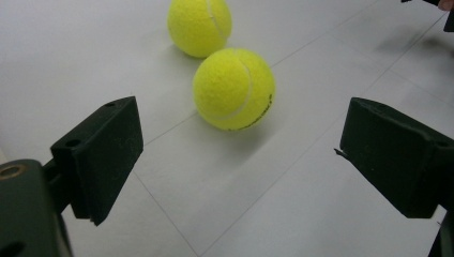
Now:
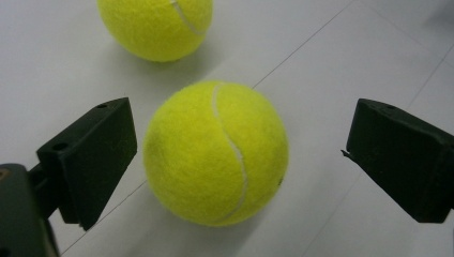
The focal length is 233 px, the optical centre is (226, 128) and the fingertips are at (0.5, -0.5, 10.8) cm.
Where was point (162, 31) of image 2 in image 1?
[204, 32]
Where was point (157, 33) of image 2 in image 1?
[201, 33]
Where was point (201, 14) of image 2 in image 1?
[226, 25]
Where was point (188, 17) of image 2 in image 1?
[219, 26]
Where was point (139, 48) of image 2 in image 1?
[189, 42]
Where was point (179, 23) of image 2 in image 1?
[213, 28]
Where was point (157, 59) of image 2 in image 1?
[198, 52]
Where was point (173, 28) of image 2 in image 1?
[210, 31]
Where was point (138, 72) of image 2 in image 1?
[183, 64]
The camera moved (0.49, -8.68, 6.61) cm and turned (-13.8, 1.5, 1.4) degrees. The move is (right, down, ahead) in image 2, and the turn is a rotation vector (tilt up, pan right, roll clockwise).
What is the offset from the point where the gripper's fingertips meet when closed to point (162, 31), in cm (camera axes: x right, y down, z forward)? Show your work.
Same point in image 1: (204, 32)
Lens distortion: small
With the camera's turn undone = (204, 32) rotated by (13.8, -1.5, -1.4) degrees = (191, -42)
Disparity in y = -42 - 31 = -73 px
Pixels from centre = -42 - 128 = -170 px
Depth = (focal length · move down - pixels from centre · move ahead) / disparity = (233 · (-8.68) - (-170) · 6.61) / (-73) = (-2022.44 - (-1123.7)) / (-73) = -898.74 / (-73) = 12.3 cm
Right of the camera = (x - centre x) · depth / focal length = (162 - 226) · 12.3 / 233 = -3.4 cm
Down from the camera = (y - centre y) · depth / focal length = (31 - 128) · 12.3 / 233 = -5.1 cm
From the fingertips = (right, down, depth) - fingertips = (-3.4, -5.1, 12.3) - (0.5, -0.5, 10.8) = (-3.9, -4.6, 1.5) cm
Between the fingers? no
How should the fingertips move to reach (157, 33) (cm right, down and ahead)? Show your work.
Same point in image 1: (201, 33)
Lens distortion: small
With the camera's turn undone = (201, 33) rotated by (13.8, -1.5, -1.4) degrees = (187, -41)
Disparity in y = -41 - 33 = -74 px
Pixels from centre = -41 - 128 = -169 px
Depth = (focal length · move down - pixels from centre · move ahead) / disparity = (233 · (-8.68) - (-169) · 6.61) / (-74) = (-2022.44 - (-1117.09)) / (-74) = -905.35 / (-74) = 12.2 cm
Right of the camera = (x - centre x) · depth / focal length = (157 - 226) · 12.2 / 233 = -3.6 cm
Down from the camera = (y - centre y) · depth / focal length = (33 - 128) · 12.2 / 233 = -5.0 cm
From the fingertips = (right, down, depth) - fingertips = (-3.6, -5.0, 12.2) - (0.5, -0.5, 10.8) = (-4.1, -4.5, 1.4) cm
Between the fingers? no
